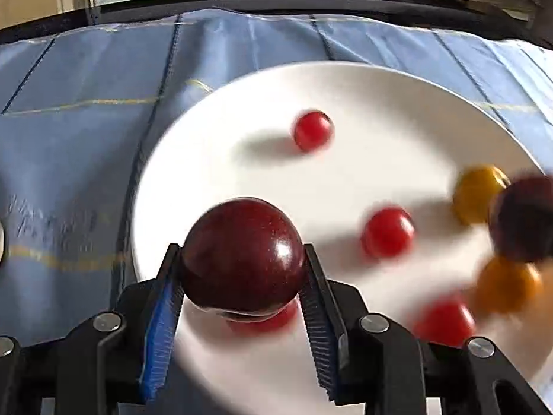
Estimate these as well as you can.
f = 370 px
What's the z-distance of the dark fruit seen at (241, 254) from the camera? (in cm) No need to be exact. 10 centimeters
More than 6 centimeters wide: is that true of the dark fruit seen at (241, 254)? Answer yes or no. no
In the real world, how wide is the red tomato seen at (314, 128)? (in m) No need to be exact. 0.03 meters
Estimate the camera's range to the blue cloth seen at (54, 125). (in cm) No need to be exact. 28 centimeters
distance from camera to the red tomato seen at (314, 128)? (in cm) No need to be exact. 23 centimeters
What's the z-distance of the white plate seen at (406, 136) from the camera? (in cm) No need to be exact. 25 centimeters
